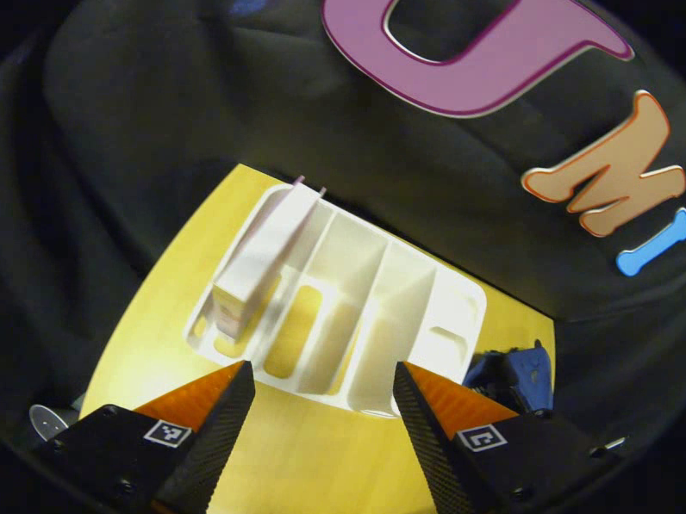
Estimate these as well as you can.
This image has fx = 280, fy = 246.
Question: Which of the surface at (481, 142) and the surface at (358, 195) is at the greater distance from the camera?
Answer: That would be the surface at (358, 195).

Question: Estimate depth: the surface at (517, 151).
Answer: The camera is 29.0cm from the surface at (517, 151).

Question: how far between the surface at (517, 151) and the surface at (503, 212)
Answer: About 14.0cm.

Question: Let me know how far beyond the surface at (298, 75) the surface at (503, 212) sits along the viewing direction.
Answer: Close to 13.6cm.

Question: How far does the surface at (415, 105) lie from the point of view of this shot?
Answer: Roughly 27.6cm.

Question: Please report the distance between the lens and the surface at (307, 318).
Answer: 43.3cm, roughly.

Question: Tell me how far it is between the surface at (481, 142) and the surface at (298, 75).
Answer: I get 25.2cm.

